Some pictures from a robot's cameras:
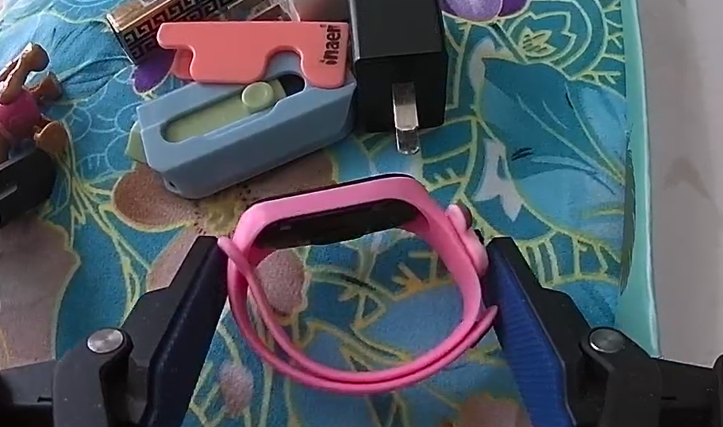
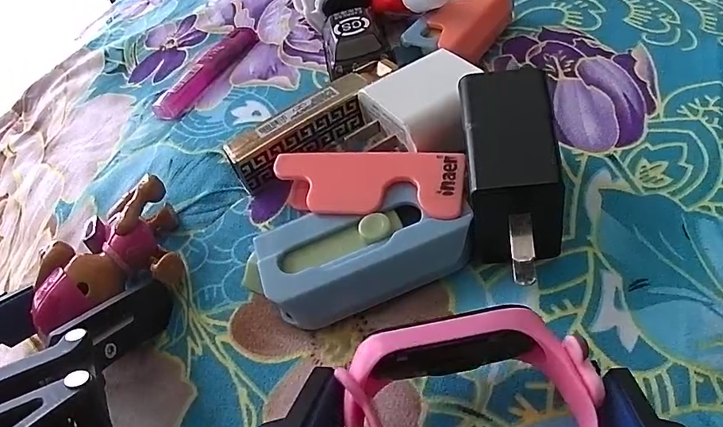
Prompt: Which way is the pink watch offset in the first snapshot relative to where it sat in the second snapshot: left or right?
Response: left

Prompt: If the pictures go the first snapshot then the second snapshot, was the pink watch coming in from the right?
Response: no

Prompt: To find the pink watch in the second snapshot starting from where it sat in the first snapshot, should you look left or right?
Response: right

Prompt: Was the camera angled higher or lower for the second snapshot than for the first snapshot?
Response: higher

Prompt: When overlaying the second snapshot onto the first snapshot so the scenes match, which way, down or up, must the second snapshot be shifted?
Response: up

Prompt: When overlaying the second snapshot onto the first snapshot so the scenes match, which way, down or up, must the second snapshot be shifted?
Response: up

